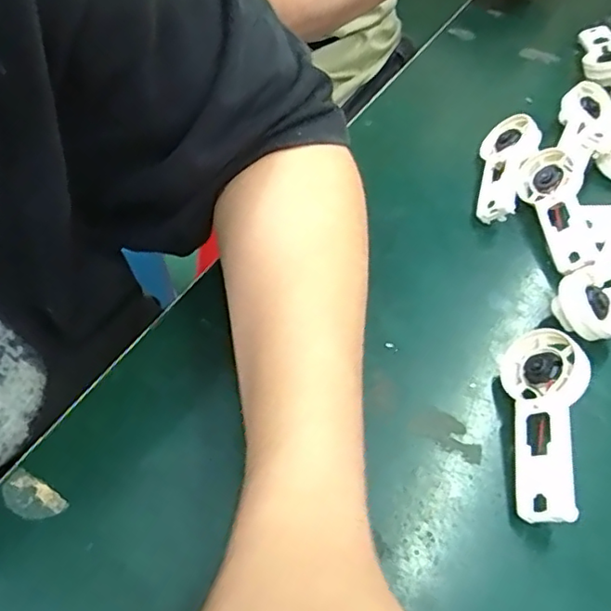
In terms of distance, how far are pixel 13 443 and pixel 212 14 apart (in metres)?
0.238

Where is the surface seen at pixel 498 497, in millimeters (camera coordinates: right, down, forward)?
(88, 88, 277)

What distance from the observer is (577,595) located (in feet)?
0.826

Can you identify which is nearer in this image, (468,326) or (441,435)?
(441,435)

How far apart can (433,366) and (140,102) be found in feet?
0.647

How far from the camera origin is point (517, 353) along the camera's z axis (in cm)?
31.3

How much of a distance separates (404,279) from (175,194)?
0.495 ft

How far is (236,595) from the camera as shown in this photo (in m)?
0.154

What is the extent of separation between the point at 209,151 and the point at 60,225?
83 millimetres

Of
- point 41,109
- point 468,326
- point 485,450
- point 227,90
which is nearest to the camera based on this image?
point 41,109

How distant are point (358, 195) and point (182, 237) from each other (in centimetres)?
10.3

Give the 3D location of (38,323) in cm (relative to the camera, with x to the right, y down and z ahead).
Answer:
(-16.3, 1.1, 35.0)

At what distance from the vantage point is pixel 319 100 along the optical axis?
29.7 centimetres

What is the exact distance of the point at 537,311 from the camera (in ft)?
1.138

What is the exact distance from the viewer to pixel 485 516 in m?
0.270

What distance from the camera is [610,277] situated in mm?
336

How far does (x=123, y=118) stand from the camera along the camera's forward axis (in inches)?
10.02

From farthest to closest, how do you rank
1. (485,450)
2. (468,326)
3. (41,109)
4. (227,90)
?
1. (468,326)
2. (485,450)
3. (227,90)
4. (41,109)

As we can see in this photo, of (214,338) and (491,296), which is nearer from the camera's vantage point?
(214,338)

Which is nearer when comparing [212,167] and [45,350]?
[212,167]

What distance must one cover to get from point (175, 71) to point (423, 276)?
19.5cm

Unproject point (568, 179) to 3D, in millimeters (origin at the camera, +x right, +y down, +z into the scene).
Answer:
(167, -80, 381)

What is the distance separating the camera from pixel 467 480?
0.279 meters
